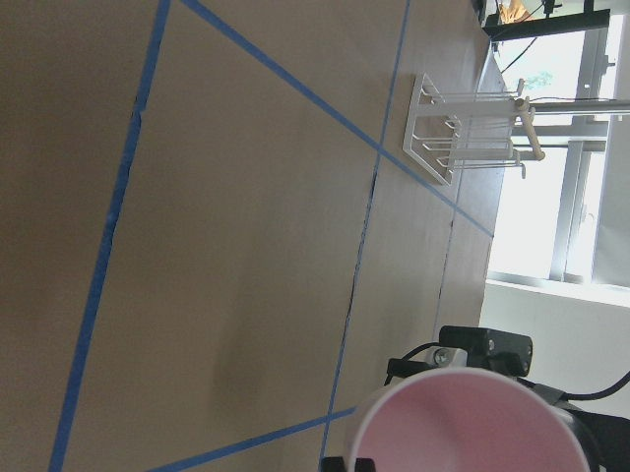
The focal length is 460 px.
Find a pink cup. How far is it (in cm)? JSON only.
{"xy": [451, 418], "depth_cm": 24.8}
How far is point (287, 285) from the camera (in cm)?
53.0
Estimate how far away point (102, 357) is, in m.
0.34
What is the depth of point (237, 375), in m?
0.48
